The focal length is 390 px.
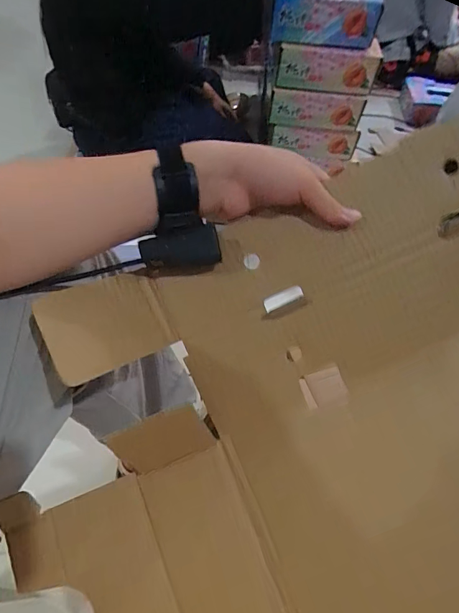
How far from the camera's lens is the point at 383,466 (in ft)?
1.21

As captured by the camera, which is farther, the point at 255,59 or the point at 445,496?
the point at 255,59

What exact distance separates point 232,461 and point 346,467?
0.11 m

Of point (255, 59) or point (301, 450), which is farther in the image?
point (255, 59)

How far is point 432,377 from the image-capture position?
0.37m

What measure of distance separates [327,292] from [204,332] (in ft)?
0.41

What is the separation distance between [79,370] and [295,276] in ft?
0.69

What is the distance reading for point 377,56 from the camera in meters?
1.08

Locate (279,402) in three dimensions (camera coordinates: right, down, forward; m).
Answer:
(0.049, 0.094, 0.384)

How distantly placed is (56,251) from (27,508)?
24.0 centimetres

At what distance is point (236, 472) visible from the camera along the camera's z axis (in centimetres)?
38.6

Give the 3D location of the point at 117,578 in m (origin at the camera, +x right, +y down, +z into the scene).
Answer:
(-0.105, 0.256, 0.370)

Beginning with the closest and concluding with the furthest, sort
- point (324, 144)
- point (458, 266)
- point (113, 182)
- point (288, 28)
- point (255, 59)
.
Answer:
point (113, 182), point (458, 266), point (288, 28), point (324, 144), point (255, 59)

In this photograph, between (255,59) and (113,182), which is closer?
(113,182)

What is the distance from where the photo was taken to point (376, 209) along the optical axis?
37.4 centimetres

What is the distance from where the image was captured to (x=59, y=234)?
0.34 metres

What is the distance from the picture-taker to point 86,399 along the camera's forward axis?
1.564 ft

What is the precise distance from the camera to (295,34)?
1.04 meters

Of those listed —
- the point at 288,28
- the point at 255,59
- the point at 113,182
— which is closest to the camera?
the point at 113,182

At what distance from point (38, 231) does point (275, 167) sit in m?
0.21

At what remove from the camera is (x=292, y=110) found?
112.0cm

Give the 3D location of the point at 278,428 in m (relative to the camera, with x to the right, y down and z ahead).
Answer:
(0.048, 0.120, 0.385)

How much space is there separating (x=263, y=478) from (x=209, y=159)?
305 mm
